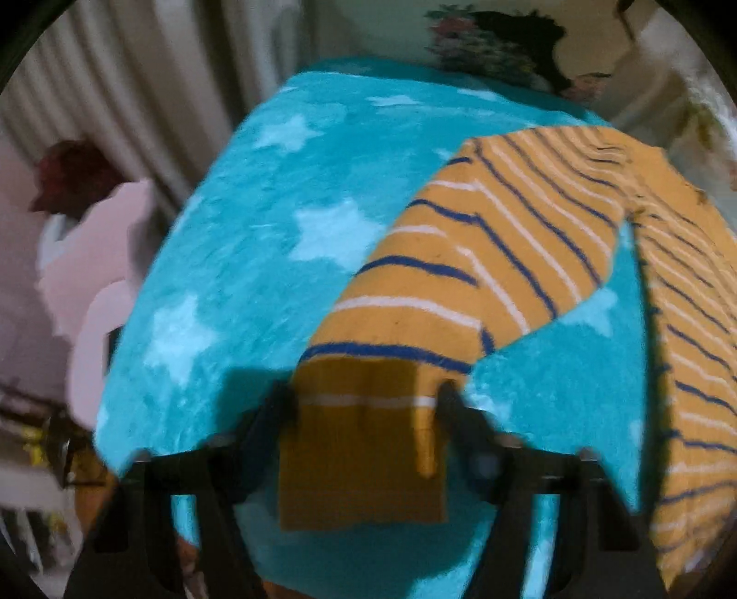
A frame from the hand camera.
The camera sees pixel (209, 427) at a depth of 4.5 inches.
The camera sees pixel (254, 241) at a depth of 6.0 inches.
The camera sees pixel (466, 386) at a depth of 4.7 inches.
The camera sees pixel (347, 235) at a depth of 5.9 inches.
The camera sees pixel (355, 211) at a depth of 6.1 inches.
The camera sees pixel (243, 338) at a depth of 5.1 inches.
